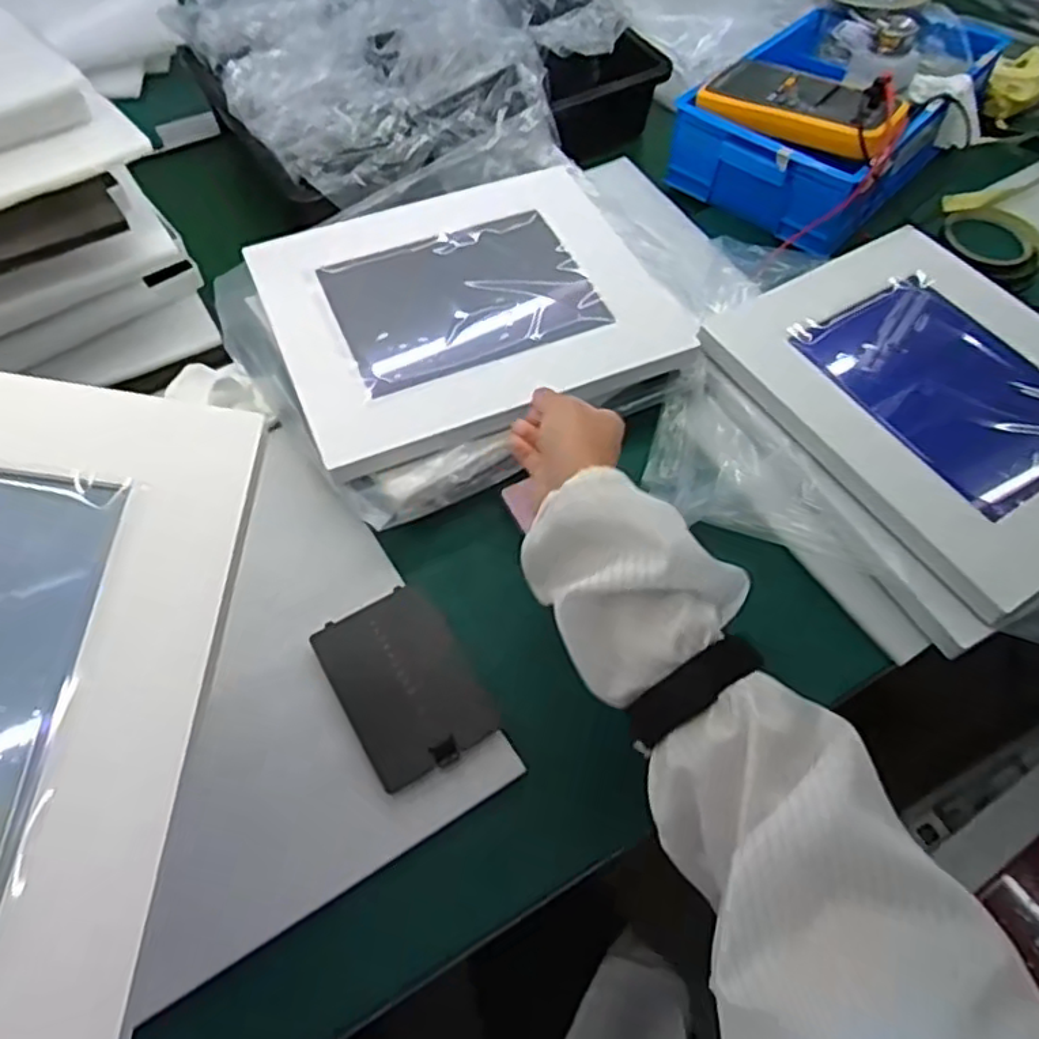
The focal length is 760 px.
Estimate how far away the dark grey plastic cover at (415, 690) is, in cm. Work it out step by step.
Edge pixels: (366, 606), (449, 764)
Actual size ≈ 11.8 cm
Apparent size = √((449 − 366)² + (764 − 606)²) = 178 px
Distance = focal length × actual size ÷ apparent size = 760 × 11.8 ÷ 178 = 50.4 cm
